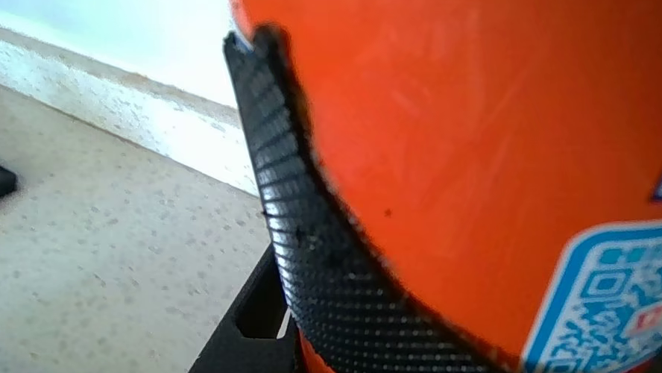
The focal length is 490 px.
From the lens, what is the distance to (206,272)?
0.233 meters

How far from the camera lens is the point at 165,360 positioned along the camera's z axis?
199 mm

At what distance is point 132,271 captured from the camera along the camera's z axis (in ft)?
0.787

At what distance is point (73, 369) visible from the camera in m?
0.202

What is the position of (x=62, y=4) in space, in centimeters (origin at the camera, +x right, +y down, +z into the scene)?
(-14.8, -10.1, 29.5)

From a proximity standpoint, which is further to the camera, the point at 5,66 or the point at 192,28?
the point at 5,66

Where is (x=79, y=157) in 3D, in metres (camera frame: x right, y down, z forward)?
(-0.152, -0.017, 0.316)

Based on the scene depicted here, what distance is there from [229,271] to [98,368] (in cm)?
6.5

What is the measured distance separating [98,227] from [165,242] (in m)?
0.041

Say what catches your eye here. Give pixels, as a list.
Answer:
- orange soap bottle (491, 130)

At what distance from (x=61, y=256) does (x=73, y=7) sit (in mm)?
138

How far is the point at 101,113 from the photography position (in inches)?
12.70

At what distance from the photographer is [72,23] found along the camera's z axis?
11.82 inches

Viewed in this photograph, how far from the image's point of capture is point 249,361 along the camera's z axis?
0.085 m

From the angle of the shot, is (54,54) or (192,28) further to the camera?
(54,54)

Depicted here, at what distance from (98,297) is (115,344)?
3.0 cm

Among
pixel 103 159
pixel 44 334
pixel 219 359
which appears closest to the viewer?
pixel 219 359

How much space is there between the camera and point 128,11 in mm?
259
